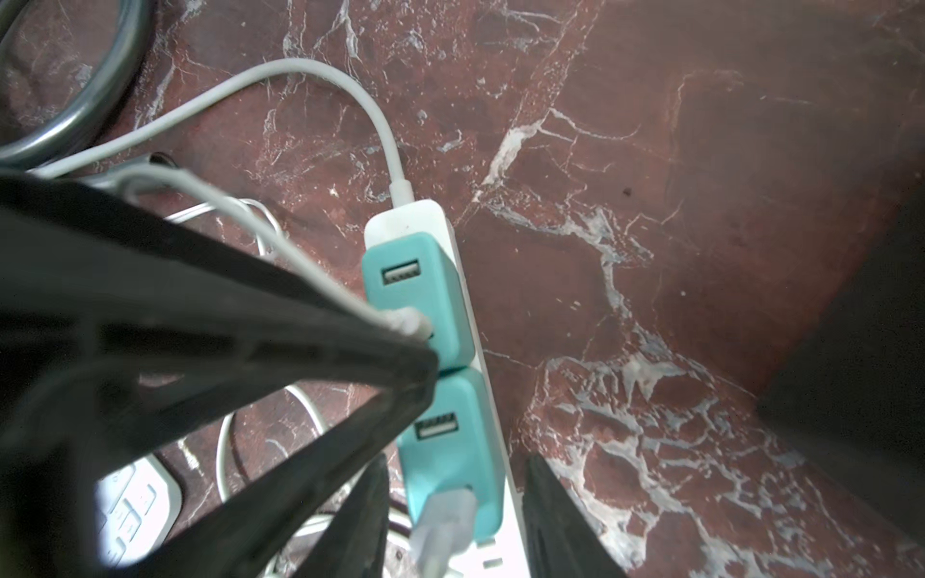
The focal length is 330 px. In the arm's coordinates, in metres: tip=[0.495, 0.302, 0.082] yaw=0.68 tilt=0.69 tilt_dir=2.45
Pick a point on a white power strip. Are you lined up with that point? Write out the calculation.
White power strip: pixel (496, 558)
Going straight down, the gripper lands at: (456, 469)
Gap right in the picture: about 0.009 m
Gap up in the picture: about -0.041 m
Picture right, in the arm's axes = (cos(yaw), sin(yaw)) = (cos(0.68), sin(0.68)) = (0.778, 0.629)
Picture up, in the arm's axes = (-sin(yaw), cos(yaw)) = (-0.629, 0.778)
Move = gap right * picture right + gap up * picture up = 0.009 * (0.778, 0.629) + (-0.041) * (-0.629, 0.778) = (0.033, -0.026) m
Goal = tip + move = (0.495, 0.302) + (0.033, -0.026) = (0.528, 0.276) m
Distance to move = sqrt(0.033^2 + (-0.026)^2) = 0.042 m
Lined up (within 0.02 m)? 0.042 >= 0.02, so no
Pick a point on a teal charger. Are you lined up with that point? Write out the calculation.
Teal charger: pixel (409, 273)
Going straight down, the gripper lands at: (456, 469)
Gap right in the picture: about -0.013 m
Gap up in the picture: about 0.053 m
Picture right, in the arm's axes = (cos(yaw), sin(yaw)) = (cos(0.68), sin(0.68)) = (0.778, 0.629)
Picture up, in the arm's axes = (-sin(yaw), cos(yaw)) = (-0.629, 0.778)
Move = gap right * picture right + gap up * picture up = -0.013 * (0.778, 0.629) + 0.053 * (-0.629, 0.778) = (-0.043, 0.033) m
Goal = tip + move = (0.495, 0.302) + (-0.043, 0.033) = (0.452, 0.335) m
Distance to move = sqrt((-0.043)^2 + 0.033^2) = 0.054 m
Lined up (within 0.02 m)? 0.054 >= 0.02, so no
